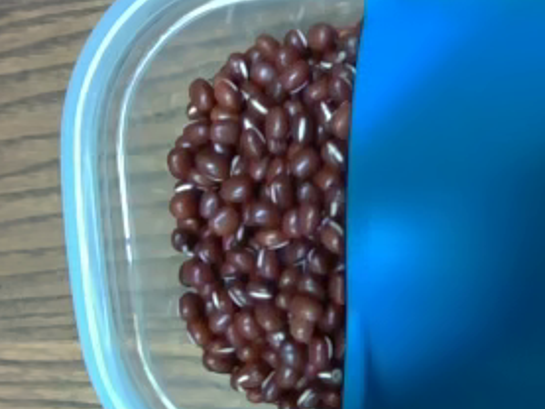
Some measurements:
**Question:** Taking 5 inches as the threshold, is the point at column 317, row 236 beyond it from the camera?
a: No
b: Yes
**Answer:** b: Yes

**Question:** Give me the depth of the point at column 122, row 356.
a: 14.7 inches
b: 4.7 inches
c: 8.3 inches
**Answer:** c: 8.3 inches

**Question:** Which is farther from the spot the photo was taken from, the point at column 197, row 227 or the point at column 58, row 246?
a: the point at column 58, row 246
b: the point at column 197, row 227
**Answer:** a: the point at column 58, row 246

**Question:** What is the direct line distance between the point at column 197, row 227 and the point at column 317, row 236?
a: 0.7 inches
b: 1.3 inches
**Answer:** b: 1.3 inches

